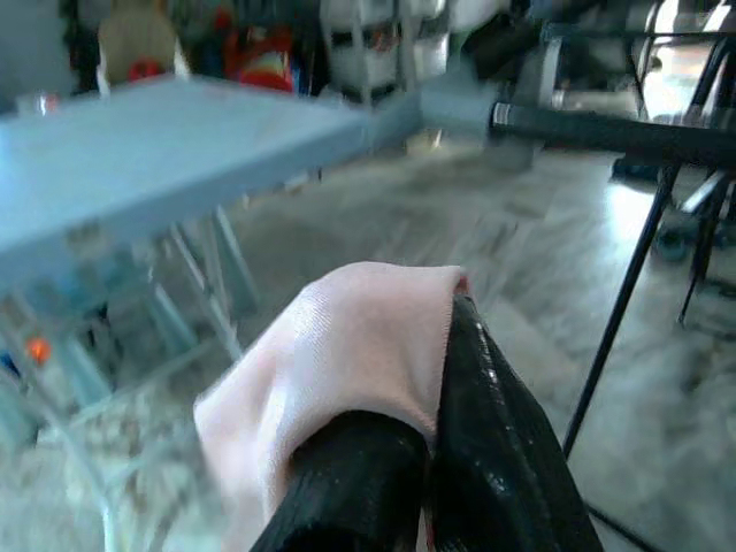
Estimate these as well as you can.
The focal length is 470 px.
i need the depth for the point at (x=276, y=177) ~56.2 cm
i need the depth for the point at (x=419, y=297) ~7.7 cm
i need the depth for the point at (x=32, y=499) ~101.4 cm
i need the depth for the point at (x=478, y=344) ~7.1 cm
i need the depth for the point at (x=154, y=484) ~100.4 cm
i need the depth for the point at (x=406, y=393) ~6.3 cm
How far from the camera would you say the point at (x=132, y=280) is? ~112.9 cm
What's the as-the-crow-flies distance from the point at (x=32, y=499) to the point at (x=154, y=484)? ~26.6 cm
